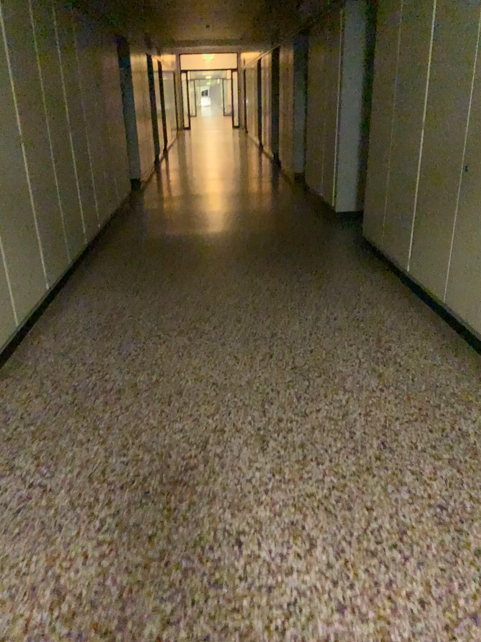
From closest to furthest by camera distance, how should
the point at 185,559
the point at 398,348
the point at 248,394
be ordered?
the point at 185,559
the point at 248,394
the point at 398,348

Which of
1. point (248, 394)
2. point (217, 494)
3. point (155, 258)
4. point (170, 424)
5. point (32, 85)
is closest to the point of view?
point (217, 494)

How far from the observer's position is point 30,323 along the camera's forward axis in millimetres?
3465

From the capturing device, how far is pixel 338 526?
5.98 feet

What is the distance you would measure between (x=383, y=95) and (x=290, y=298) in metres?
1.81

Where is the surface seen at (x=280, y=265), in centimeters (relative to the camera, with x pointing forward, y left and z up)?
(459, -35, 41)

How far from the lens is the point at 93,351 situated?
316 cm

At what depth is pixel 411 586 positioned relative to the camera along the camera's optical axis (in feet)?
5.23

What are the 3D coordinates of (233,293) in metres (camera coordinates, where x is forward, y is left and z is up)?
(4.00, 0.05, 0.15)

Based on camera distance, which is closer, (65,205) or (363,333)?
(363,333)

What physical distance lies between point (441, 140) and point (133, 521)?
8.87 ft

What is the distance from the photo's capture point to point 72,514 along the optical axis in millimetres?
1918

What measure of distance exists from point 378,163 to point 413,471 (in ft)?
9.80

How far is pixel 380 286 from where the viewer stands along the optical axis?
13.3 ft

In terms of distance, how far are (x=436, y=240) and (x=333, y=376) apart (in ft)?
3.88

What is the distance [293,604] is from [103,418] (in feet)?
4.21

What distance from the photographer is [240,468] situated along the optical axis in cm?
213

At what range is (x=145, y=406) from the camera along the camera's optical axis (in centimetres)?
259

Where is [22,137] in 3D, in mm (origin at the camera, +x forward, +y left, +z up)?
(3299, 1344, 1090)

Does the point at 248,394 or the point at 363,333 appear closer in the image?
the point at 248,394

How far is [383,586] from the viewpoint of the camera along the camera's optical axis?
1.60m

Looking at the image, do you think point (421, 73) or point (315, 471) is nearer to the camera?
point (315, 471)

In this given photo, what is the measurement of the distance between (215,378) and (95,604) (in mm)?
1392
